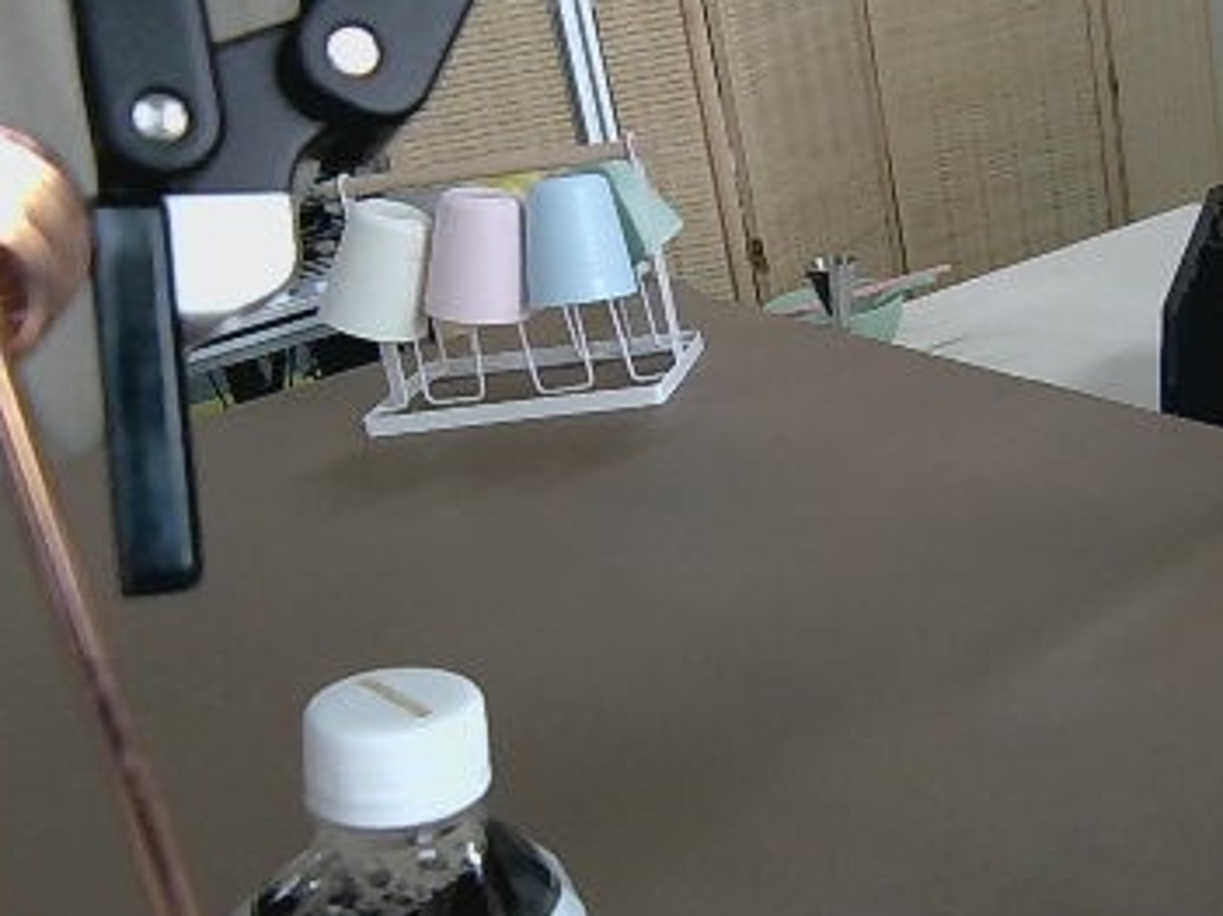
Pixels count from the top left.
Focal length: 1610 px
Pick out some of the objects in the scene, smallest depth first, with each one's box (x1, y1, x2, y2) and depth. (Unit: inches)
- pastel mug: [526, 171, 638, 306], 43.1 in
- pastel mug: [425, 185, 530, 327], 43.2 in
- pastel mug: [321, 199, 429, 345], 43.9 in
- pastel mug: [603, 160, 683, 265], 46.3 in
- white cup rack: [362, 251, 704, 439], 47.4 in

